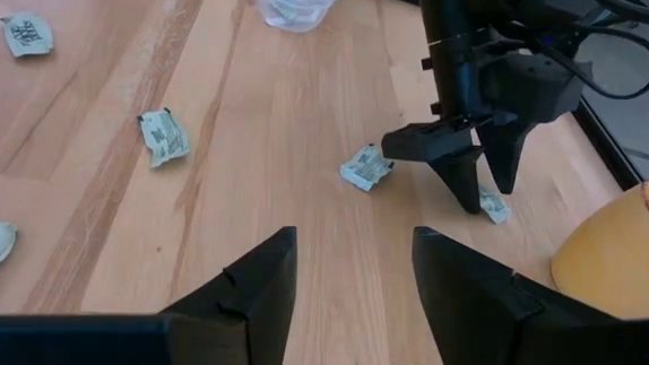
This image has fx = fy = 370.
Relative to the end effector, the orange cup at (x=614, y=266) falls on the right.
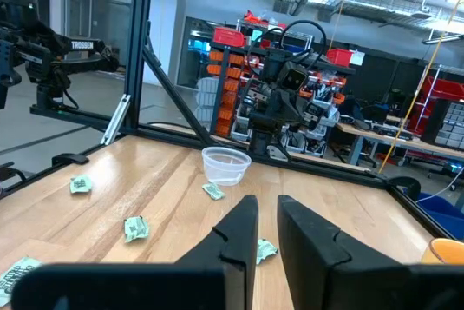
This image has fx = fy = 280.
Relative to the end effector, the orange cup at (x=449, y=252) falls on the right.
